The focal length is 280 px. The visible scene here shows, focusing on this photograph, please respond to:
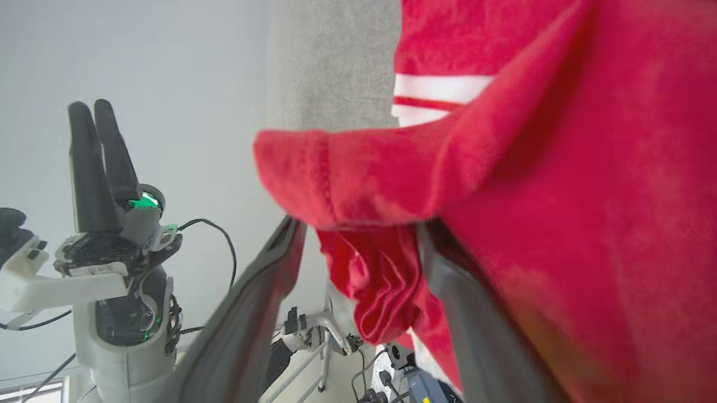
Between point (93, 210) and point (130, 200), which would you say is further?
point (130, 200)

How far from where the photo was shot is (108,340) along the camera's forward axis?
8.65 inches

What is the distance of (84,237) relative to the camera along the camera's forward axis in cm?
18.1

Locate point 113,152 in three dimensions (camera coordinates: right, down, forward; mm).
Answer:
(-208, -39, 229)

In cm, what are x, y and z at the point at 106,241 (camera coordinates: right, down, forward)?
(-17.6, 3.0, 18.7)

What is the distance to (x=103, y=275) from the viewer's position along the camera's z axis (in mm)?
178

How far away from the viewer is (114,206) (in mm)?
189

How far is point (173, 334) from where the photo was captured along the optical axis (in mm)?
254

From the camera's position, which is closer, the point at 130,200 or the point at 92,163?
the point at 92,163

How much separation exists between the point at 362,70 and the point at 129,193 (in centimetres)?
22.6

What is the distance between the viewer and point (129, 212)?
22.3cm

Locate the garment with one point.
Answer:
(560, 139)

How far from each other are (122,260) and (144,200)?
0.082 m

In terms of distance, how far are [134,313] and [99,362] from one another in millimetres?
61

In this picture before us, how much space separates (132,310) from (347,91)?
0.793 feet

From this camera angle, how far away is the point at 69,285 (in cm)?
16.9

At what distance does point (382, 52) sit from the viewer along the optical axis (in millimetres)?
150
